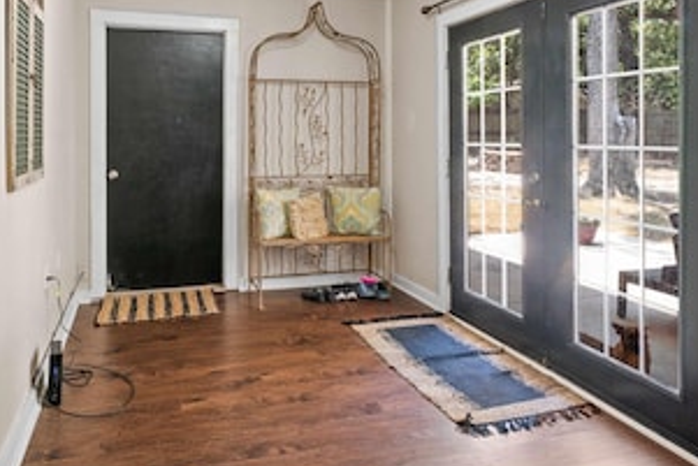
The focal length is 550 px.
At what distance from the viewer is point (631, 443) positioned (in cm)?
241

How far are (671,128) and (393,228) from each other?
7.67 feet

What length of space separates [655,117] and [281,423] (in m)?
1.91

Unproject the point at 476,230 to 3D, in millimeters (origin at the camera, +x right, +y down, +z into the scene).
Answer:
(730, -55, 3490)

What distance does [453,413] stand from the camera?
252 centimetres

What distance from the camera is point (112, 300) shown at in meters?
3.78

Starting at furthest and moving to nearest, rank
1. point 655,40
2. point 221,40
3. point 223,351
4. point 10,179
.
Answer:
1. point 221,40
2. point 223,351
3. point 655,40
4. point 10,179

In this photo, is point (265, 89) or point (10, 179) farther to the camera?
point (265, 89)

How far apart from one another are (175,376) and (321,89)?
240 centimetres

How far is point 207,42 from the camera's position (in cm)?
382

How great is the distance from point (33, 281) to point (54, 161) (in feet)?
2.72

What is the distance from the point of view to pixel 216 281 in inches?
166

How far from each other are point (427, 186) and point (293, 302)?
1236mm

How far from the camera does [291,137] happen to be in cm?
417

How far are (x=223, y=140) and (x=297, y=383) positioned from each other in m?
1.99

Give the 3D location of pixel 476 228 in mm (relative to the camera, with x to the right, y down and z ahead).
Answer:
(731, -69, 3488)

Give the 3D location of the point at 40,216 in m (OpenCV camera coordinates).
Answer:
(-1.47, -0.09, 2.47)

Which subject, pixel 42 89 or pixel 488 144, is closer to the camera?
pixel 42 89

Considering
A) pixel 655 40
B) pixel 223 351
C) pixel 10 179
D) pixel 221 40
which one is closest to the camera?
pixel 10 179

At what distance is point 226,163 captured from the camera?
4.00 metres

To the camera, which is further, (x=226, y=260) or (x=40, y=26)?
(x=226, y=260)

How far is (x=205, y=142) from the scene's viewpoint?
395 centimetres

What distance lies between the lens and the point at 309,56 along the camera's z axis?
13.5 feet
